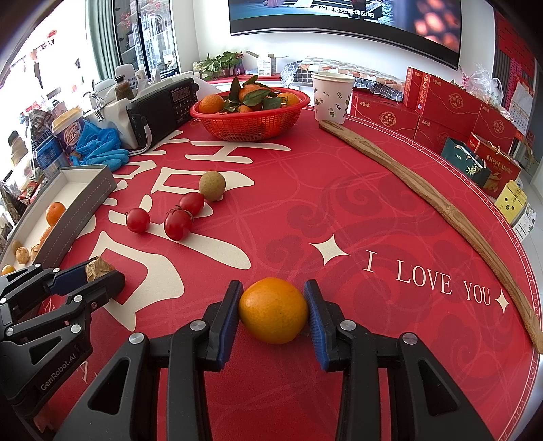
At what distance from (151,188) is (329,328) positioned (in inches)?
9.08

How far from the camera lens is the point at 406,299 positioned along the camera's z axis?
119 mm

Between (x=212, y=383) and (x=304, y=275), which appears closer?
(x=212, y=383)

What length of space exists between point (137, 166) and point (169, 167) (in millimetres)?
69

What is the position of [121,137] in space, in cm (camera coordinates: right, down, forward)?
(-26.5, -16.4, 26.6)

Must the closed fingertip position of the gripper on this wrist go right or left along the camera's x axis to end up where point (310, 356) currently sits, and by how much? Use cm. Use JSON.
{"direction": "right", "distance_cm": 2.0}

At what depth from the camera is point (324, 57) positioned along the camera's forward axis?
1210 millimetres

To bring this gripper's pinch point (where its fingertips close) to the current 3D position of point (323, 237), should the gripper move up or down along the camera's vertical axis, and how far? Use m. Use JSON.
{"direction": "up", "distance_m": 0.032}

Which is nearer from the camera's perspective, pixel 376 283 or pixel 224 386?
pixel 224 386

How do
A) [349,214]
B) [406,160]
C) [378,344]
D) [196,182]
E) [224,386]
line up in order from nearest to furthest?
1. [378,344]
2. [224,386]
3. [349,214]
4. [196,182]
5. [406,160]

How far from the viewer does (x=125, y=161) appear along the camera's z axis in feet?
0.835

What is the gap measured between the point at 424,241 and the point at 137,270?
0.241 metres

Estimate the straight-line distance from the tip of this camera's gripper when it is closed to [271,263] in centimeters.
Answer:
2.1

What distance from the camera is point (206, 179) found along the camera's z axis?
0.174 metres

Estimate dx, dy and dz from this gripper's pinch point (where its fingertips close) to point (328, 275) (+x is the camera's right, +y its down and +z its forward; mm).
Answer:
(35, -7, 6)

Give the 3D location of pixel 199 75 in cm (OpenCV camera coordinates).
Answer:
(-68.7, -145.8, 145.8)

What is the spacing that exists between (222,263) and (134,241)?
9.3 centimetres

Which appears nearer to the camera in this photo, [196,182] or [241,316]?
[241,316]

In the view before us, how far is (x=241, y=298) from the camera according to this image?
0.336 ft

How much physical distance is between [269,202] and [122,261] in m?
0.143

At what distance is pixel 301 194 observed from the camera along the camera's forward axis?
0.188 metres

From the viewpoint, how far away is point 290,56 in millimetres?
1266

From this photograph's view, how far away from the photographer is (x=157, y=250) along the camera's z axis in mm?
153

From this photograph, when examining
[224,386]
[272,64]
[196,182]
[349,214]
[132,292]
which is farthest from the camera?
[272,64]

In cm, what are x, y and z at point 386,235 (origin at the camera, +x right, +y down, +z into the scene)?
(9.3, 0.3, 15.4)

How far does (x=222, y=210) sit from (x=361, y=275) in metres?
0.124

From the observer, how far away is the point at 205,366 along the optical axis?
0.063 meters
